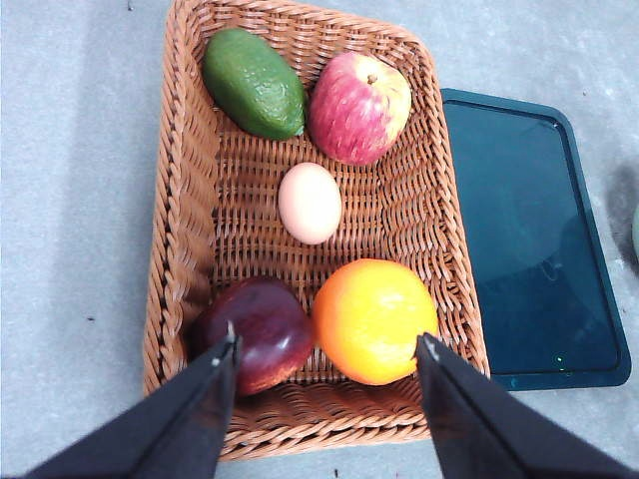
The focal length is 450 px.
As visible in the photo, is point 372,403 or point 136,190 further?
point 136,190

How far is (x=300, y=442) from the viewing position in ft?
0.759

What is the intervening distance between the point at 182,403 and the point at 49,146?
0.287 m

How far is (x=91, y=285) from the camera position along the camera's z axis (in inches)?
11.26

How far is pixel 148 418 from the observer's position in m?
0.084

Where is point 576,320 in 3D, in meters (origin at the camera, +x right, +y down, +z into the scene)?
(0.210, 0.071, 0.393)

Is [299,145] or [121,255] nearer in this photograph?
[121,255]

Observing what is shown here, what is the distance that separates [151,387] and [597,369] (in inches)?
13.81

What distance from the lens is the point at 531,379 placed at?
357 mm

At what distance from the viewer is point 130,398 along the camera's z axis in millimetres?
272

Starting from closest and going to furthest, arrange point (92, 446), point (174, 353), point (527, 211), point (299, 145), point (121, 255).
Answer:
point (92, 446) → point (174, 353) → point (121, 255) → point (299, 145) → point (527, 211)

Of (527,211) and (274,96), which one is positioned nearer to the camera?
(274,96)

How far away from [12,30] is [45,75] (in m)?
0.044

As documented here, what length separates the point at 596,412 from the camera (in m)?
0.373

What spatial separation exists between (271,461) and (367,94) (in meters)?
0.243

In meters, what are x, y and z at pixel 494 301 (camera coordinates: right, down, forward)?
(0.133, 0.052, 0.374)

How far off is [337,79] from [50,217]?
0.207 m

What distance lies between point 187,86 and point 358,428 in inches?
8.99

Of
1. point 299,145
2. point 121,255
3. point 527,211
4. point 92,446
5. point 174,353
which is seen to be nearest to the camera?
point 92,446

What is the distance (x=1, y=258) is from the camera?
0.275 m

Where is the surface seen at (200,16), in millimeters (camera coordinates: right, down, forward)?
(-91, -152, 313)

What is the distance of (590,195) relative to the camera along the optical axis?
45.4cm

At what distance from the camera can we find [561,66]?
51.1 cm
